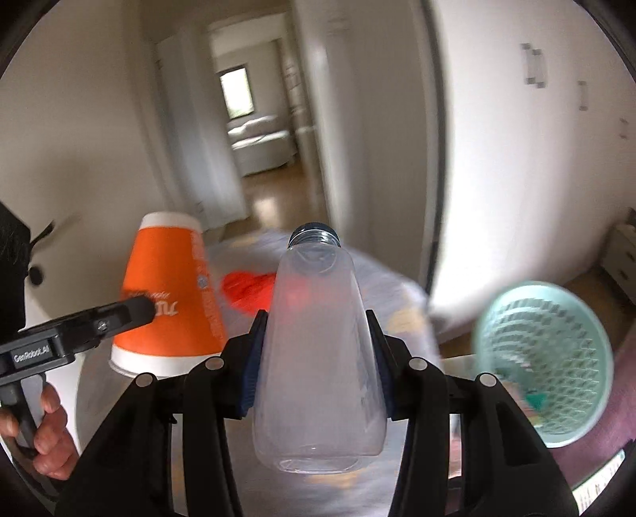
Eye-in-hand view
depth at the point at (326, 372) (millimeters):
73
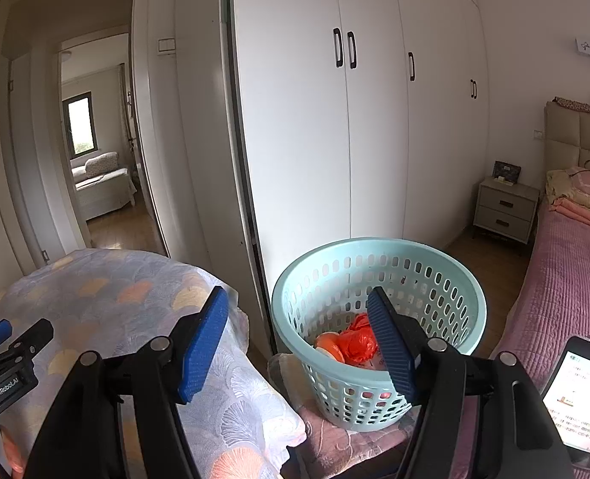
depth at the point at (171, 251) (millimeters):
1103
